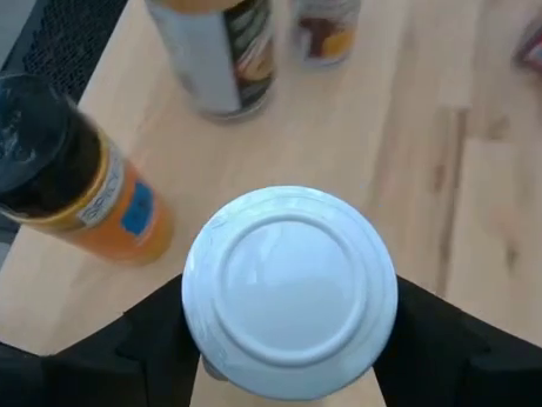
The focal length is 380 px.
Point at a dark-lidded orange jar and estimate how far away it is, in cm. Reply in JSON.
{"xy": [28, 157], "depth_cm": 11.4}
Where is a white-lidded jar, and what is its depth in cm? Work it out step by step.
Location: (289, 292)
Endpoints: (182, 292), (396, 292)
Size in the image = 396 − 182 = 214 px
Actual size ≈ 4.4 cm
Depth = focal length × actual size / size in the image = 380 × 4.4 / 214 = 7.8 cm
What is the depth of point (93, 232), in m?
0.153
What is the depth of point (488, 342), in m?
0.062
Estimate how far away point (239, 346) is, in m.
0.073
